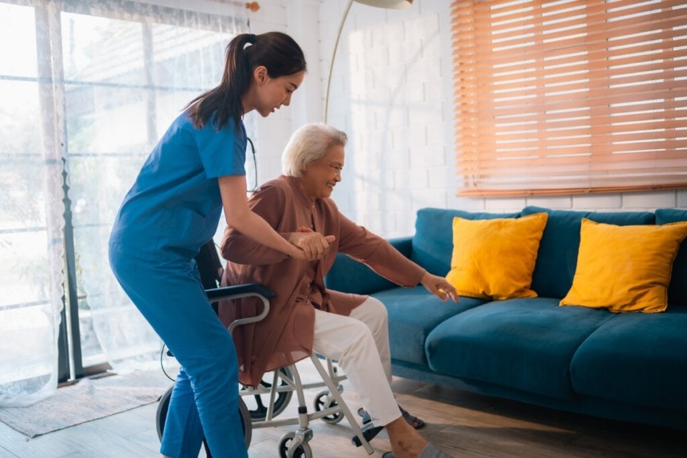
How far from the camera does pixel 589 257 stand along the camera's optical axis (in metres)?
2.96

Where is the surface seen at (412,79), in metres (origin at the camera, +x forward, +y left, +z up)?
(4.16, -0.43, 0.93)

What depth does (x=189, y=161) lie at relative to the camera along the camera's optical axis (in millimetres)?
1911

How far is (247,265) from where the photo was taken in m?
2.37

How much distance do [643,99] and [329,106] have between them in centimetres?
212

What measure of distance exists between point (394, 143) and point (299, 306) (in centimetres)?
217

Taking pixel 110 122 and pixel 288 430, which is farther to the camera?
pixel 110 122

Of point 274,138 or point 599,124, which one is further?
point 274,138

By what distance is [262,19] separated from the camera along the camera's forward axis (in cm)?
452

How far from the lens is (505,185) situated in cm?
378

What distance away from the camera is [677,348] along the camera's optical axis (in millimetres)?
2252

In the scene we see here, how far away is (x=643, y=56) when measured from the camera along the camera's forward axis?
323cm

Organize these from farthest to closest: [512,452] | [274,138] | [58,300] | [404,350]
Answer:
[274,138], [58,300], [404,350], [512,452]

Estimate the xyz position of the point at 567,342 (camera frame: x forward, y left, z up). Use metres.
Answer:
(2.49, -0.84, -0.43)

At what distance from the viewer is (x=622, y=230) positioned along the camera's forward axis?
9.59 ft

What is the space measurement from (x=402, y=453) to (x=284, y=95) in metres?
1.20

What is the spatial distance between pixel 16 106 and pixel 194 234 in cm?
194

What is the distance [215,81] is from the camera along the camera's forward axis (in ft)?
13.8

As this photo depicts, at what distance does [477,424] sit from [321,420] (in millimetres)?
666

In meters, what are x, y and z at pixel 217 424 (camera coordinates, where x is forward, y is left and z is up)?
(1.94, 0.37, -0.57)

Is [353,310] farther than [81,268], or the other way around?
[81,268]

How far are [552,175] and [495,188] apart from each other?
0.34 m

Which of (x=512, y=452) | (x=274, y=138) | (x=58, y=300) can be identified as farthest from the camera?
(x=274, y=138)
